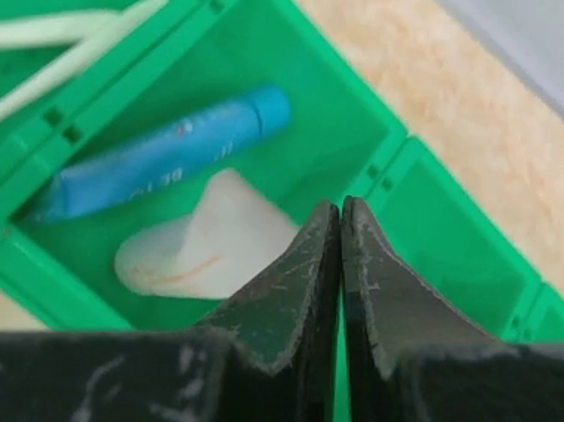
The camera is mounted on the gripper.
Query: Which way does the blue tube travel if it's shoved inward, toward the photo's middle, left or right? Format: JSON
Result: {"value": "right"}
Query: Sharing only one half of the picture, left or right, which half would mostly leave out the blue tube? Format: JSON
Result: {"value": "right"}
